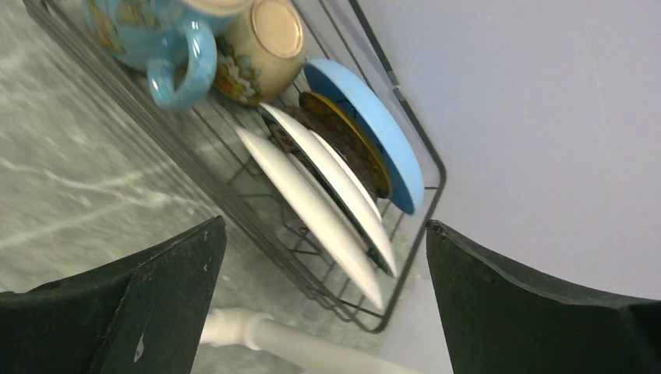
<question>For someone facing the lens head-on, which arm, right or left, could reach the teal mug without crossing their body?
[1] left
[2] right</question>
<answer>2</answer>
<question>If the gripper must move away from the teal mug, should it shift left or right in this view?
[1] left
[2] right</question>
<answer>2</answer>
